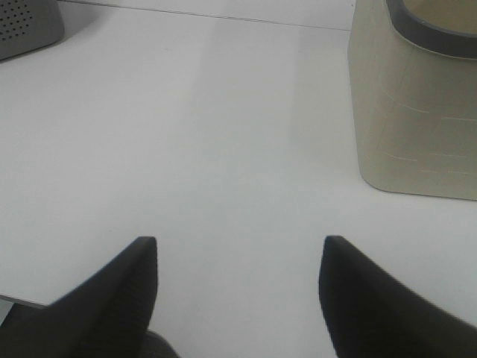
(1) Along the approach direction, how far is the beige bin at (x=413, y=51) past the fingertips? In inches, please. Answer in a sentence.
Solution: Projected onto the approach axis, the distance from the fingertips to the beige bin at (x=413, y=51) comes to 8.3 inches.
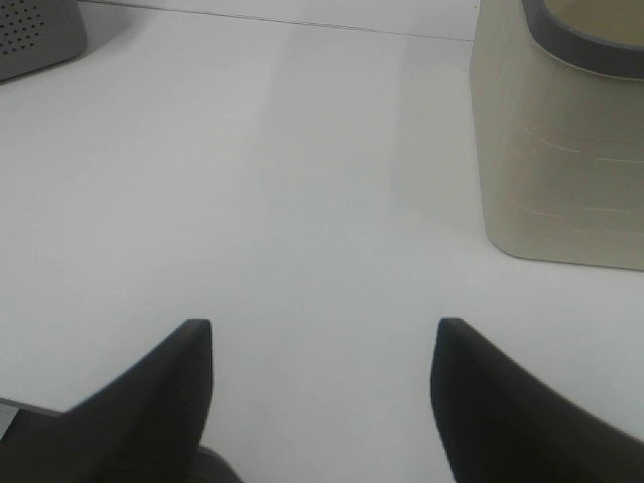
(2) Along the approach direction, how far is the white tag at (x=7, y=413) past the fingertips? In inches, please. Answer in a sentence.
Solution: Projected onto the approach axis, the distance from the fingertips to the white tag at (x=7, y=413) comes to 7.5 inches.
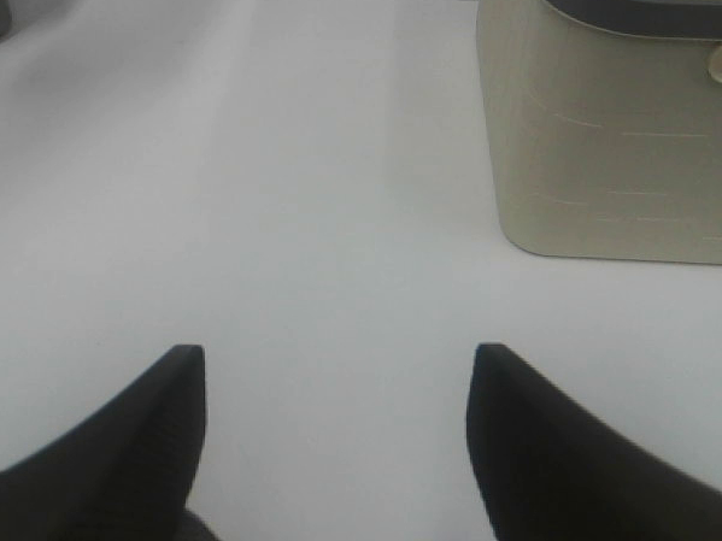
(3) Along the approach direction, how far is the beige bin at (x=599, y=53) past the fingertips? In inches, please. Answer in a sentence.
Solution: Projected onto the approach axis, the distance from the fingertips to the beige bin at (x=599, y=53) comes to 8.3 inches.
